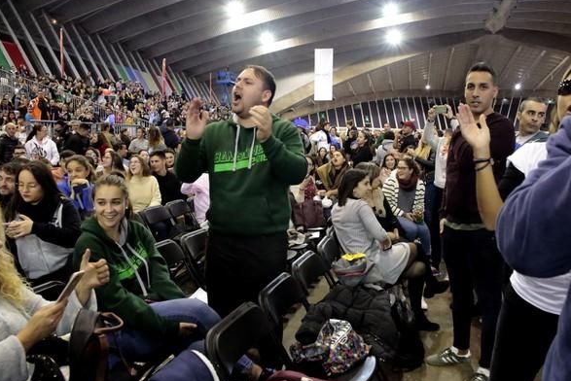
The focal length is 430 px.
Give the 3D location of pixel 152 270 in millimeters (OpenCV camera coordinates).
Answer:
(-805, 487, 2606)

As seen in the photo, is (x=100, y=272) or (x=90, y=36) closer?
(x=100, y=272)

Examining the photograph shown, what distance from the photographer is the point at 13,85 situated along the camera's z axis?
1220 centimetres

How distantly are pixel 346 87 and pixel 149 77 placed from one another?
1364 centimetres

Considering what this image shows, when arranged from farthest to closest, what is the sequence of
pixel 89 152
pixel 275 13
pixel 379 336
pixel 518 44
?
pixel 518 44 > pixel 275 13 > pixel 89 152 > pixel 379 336

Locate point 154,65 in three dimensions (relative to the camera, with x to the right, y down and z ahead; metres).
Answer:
(-7.18, -6.85, 23.76)

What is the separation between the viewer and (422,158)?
4993 millimetres

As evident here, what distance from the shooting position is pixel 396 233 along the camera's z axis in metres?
3.78

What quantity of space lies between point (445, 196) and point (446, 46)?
23.6m

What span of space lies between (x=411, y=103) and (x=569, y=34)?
1531 cm

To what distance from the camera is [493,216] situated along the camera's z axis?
1.51 metres

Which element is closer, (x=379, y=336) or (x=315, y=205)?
(x=379, y=336)

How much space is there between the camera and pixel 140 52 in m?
23.0

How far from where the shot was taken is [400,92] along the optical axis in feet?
114

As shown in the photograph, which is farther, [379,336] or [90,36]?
[90,36]

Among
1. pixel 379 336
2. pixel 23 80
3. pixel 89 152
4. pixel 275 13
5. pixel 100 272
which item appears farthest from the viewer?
pixel 275 13

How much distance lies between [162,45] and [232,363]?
23230 mm

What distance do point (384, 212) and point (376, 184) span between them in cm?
31

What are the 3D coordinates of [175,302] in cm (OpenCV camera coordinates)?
(-60, 62, 235)

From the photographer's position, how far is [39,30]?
55.4ft

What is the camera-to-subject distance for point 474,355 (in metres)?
2.91

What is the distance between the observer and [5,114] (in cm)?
897

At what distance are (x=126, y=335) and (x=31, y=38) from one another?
18.0 meters
